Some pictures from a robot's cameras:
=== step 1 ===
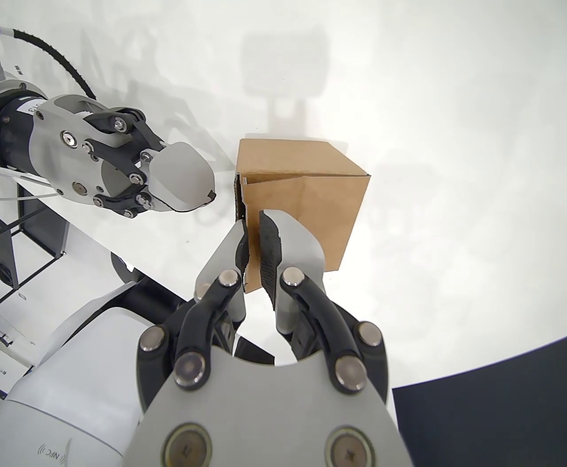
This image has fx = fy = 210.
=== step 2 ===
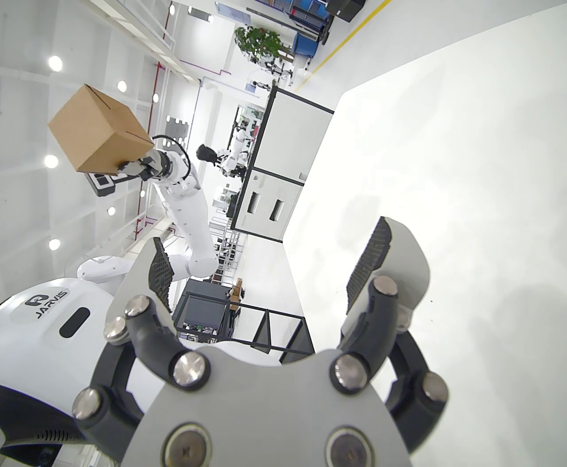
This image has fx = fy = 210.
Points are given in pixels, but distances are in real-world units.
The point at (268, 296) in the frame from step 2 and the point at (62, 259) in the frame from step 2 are 446.0 centimeters apart.
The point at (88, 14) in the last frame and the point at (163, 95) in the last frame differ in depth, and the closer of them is the point at (88, 14) in the last frame.
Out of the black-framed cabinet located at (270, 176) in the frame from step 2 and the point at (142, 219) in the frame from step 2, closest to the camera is the black-framed cabinet located at (270, 176) in the frame from step 2.
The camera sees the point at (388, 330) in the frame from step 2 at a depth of 6.2 centimeters.
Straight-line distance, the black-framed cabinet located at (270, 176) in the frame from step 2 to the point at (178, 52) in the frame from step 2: 651.4 centimeters.
